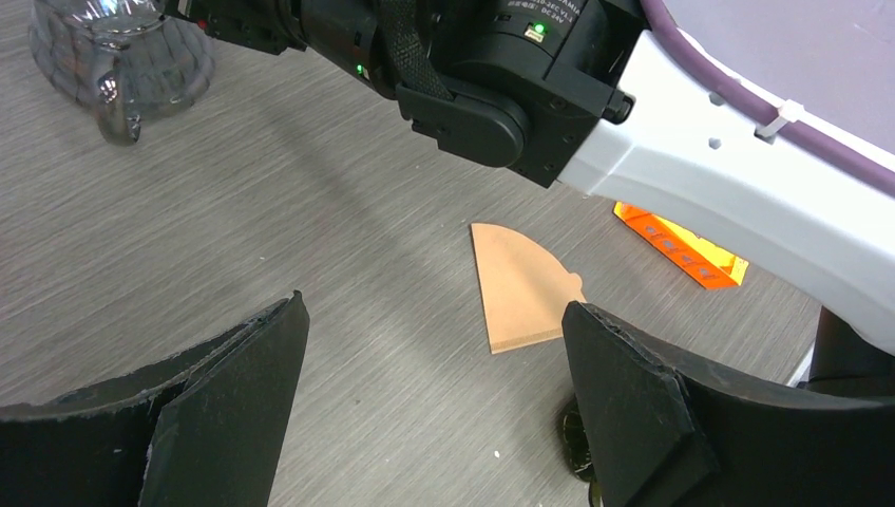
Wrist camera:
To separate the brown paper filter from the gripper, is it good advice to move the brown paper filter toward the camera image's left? no
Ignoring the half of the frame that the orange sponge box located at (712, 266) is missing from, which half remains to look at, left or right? right
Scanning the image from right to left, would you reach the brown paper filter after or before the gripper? before
